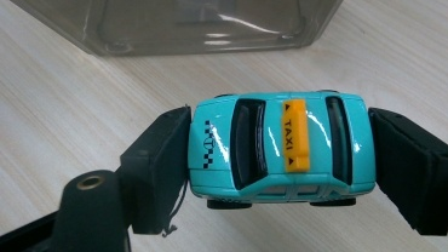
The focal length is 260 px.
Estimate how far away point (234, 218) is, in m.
0.171
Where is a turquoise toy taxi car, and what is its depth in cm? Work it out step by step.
Location: (281, 145)
Edge pixels: (188, 147), (373, 147)
Size in the image = 373 - 188 = 185 px
True size ≈ 5.7 cm
Depth = focal length · true size / size in the image = 260 · 5.7 / 185 = 8.0 cm
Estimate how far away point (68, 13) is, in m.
0.221
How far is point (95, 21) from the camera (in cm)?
21.8
